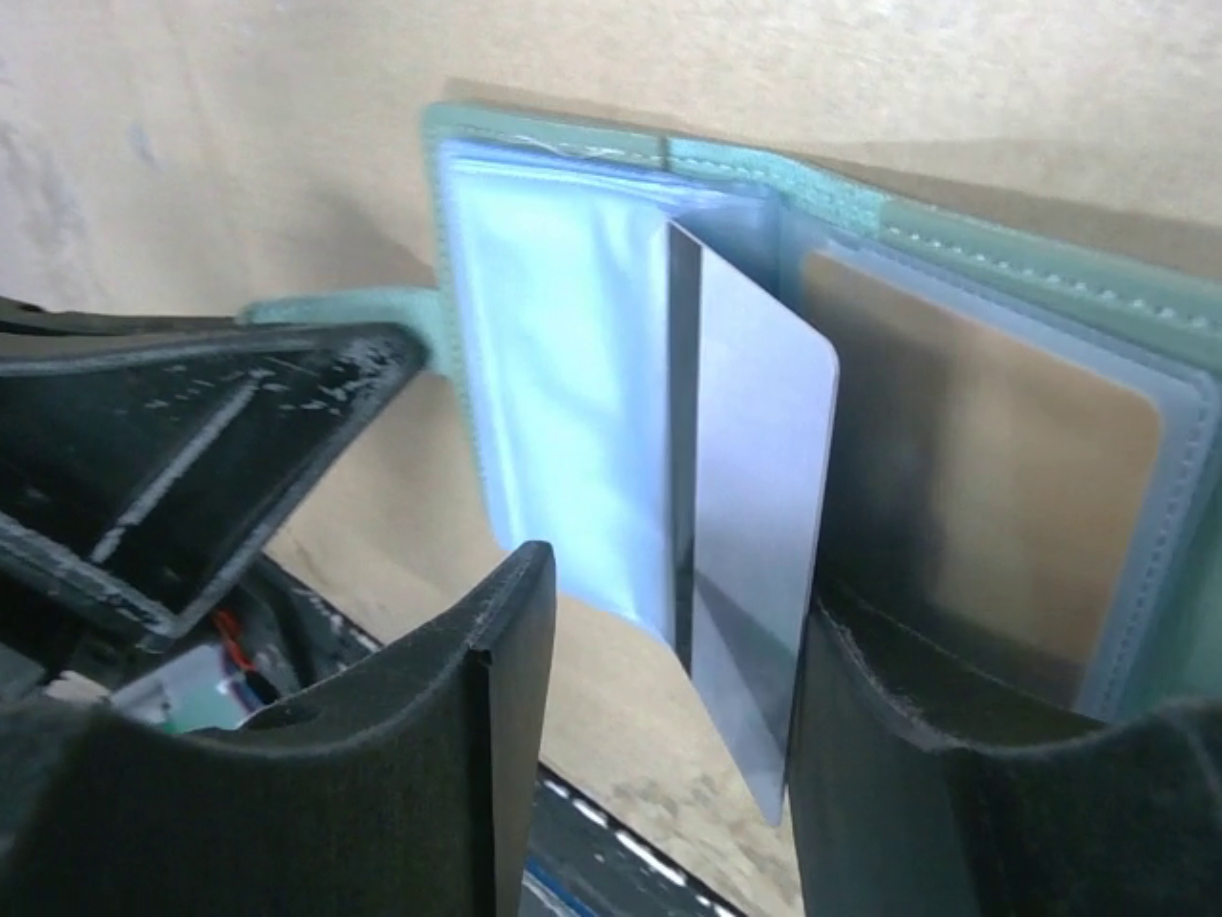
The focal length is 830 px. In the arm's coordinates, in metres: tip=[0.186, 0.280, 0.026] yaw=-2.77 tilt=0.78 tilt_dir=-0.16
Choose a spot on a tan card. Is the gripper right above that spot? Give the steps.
Tan card: at (993, 440)
Spot straight below the gripper: (665, 553)
Offset right in the picture: about 0.048 m
Offset up in the picture: about 0.035 m
Picture right, in the arm's axes = (cos(yaw), sin(yaw)) = (cos(-2.77), sin(-2.77)) = (-0.932, -0.363)
Picture up, in the arm's axes = (-sin(yaw), cos(yaw)) = (0.363, -0.932)
Move = offset right * picture right + offset up * picture up = 0.048 * (-0.932, -0.363) + 0.035 * (0.363, -0.932) = (-0.032, -0.050) m
New position = tip + move = (0.186, 0.280) + (-0.032, -0.050) = (0.154, 0.230) m
Distance to move = sqrt((-0.032)^2 + (-0.050)^2) = 0.059 m
Lined up (within 0.02 m)? 0.059 >= 0.02, so no
